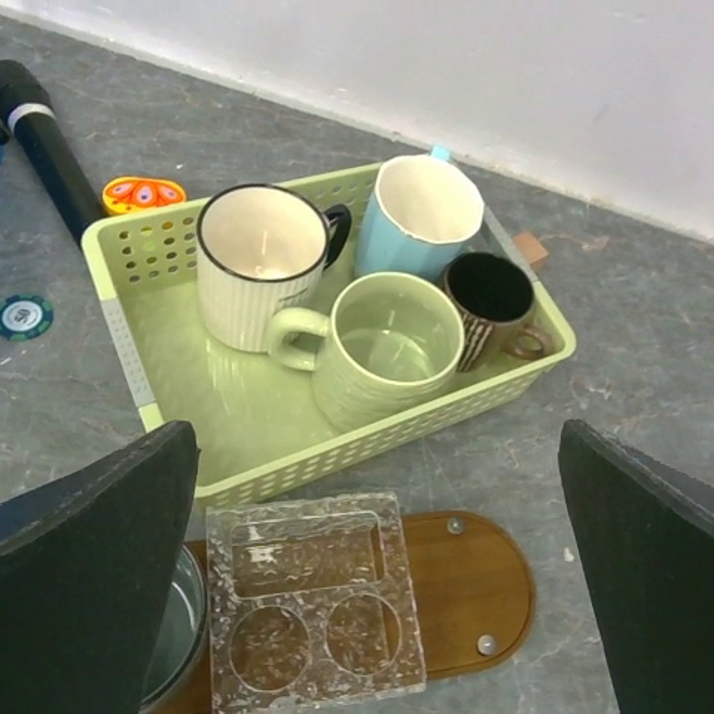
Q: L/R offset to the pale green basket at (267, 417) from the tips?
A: 8.4 centimeters to the left
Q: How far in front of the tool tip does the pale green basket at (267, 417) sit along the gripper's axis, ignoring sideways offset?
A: 18.2 centimeters
